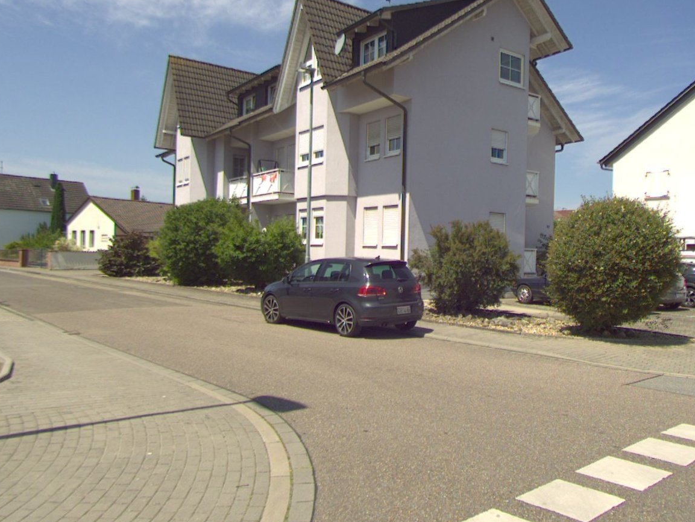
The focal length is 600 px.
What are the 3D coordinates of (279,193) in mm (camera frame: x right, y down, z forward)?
(-2690, -2605, 24302)

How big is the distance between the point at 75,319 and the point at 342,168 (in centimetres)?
1045

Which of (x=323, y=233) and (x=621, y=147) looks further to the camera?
(x=621, y=147)

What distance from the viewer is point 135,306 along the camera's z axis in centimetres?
1602

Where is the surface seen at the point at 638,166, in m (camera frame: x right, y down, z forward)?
(15.14, -4.72, 30.20)

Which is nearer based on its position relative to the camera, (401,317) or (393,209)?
(401,317)

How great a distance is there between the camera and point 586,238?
34.5ft

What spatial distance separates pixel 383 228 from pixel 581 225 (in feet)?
32.0

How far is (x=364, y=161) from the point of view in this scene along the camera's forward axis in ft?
68.6

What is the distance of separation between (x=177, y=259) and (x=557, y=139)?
16693 mm

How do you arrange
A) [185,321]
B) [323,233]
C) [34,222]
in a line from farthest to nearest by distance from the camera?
1. [34,222]
2. [323,233]
3. [185,321]

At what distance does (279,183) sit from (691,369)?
60.2ft

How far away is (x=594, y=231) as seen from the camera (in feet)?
34.3

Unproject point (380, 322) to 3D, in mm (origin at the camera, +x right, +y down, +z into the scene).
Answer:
(632, 1104, 11160)

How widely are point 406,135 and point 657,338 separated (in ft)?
33.5

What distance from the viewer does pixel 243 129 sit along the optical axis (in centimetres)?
2732

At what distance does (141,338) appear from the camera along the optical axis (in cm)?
1086

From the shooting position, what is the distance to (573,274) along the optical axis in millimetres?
10799

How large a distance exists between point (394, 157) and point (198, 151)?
13315mm

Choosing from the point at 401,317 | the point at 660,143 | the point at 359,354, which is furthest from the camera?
the point at 660,143

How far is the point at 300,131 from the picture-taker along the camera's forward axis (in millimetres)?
22849

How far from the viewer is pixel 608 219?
1048cm
